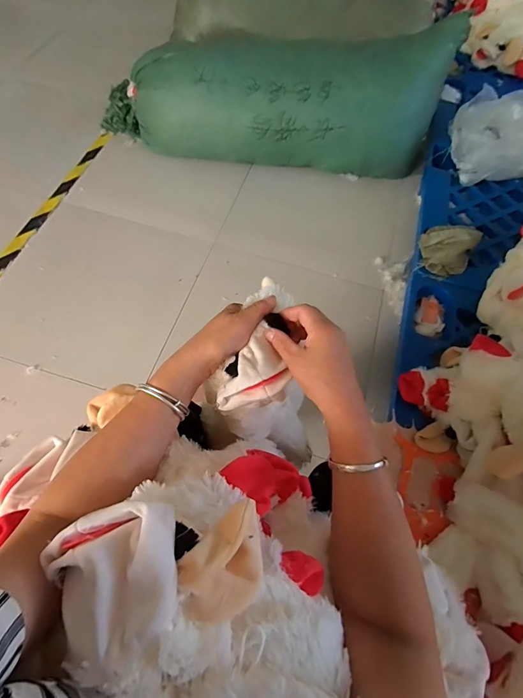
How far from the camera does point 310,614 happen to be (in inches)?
12.01

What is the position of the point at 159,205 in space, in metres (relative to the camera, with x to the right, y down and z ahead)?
(-0.363, -0.510, 1.327)

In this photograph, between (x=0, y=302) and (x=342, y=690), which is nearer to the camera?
(x=342, y=690)

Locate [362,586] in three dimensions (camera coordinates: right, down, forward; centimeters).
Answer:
(9.5, 22.2, 35.0)

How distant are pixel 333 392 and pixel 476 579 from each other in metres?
0.602

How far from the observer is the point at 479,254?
117.6 centimetres

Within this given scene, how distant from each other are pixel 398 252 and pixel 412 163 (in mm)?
428

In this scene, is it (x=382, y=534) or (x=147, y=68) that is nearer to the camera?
(x=382, y=534)

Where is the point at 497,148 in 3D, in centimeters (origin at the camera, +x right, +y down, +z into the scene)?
(81.5, -68.9, 129.0)

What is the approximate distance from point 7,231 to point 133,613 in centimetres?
156.6

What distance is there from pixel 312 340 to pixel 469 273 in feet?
3.099

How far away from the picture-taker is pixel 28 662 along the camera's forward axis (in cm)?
30.2

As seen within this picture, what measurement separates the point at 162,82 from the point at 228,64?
8.92 inches

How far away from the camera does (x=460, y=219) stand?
1.267 meters

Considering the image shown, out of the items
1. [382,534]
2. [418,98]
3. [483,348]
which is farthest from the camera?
[418,98]

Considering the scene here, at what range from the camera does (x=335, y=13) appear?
1.595 metres

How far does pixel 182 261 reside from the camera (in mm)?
1228

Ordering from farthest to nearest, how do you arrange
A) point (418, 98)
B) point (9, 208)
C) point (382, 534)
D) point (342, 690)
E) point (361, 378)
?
point (9, 208) > point (418, 98) > point (361, 378) > point (382, 534) > point (342, 690)

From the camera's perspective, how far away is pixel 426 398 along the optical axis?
90.0 cm

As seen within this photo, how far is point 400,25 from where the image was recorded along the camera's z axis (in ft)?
5.237

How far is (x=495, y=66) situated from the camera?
1.689 metres

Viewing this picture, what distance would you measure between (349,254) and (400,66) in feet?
2.046

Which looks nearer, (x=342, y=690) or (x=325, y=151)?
(x=342, y=690)
